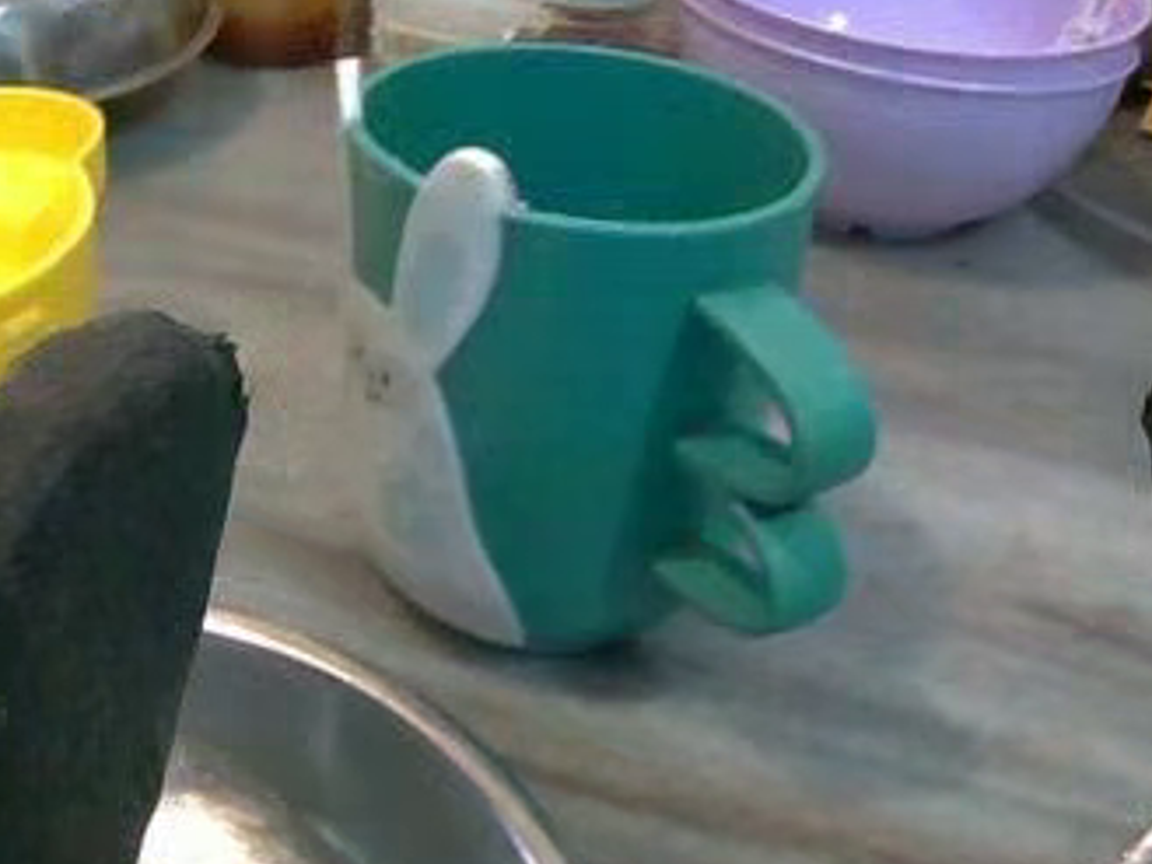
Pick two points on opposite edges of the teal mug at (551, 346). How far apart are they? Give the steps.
Physical span ~ 7.6 cm
Endpoints: (359, 362), (827, 325)
Span in pixels = sqrt((827 - 359)**2 + (362 - 325)**2) = 469 px
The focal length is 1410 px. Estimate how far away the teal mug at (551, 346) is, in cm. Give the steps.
Distance = focal length * physical span / span in pixels = 1410 * 7.6 / 469 = 22.8 cm
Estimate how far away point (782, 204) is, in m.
0.214
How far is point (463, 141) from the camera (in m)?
0.260
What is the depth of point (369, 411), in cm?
23.7
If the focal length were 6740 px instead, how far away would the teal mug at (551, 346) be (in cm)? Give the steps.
Distance = focal length * physical span / span in pixels = 6740 * 7.6 / 469 = 109.2 cm
